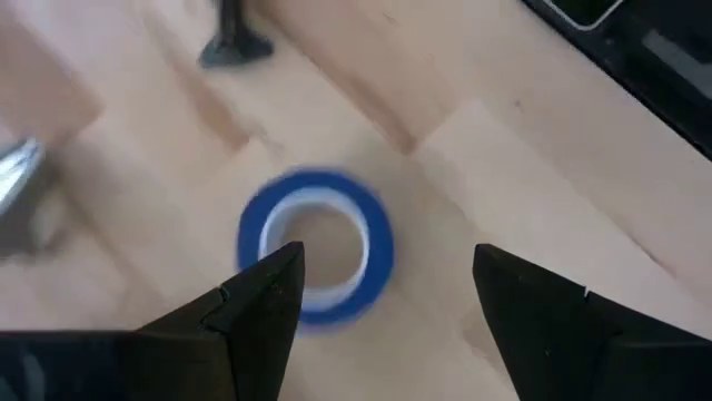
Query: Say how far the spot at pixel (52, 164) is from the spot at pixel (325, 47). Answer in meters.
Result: 0.145 meters
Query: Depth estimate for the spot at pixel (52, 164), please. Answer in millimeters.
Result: 174 millimeters
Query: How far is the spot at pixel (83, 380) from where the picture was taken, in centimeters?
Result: 3.6 centimeters
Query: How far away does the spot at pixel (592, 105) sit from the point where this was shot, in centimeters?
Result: 16.9 centimeters
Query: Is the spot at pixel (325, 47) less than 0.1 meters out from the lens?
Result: no
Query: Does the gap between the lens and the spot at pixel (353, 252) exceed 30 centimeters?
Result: no
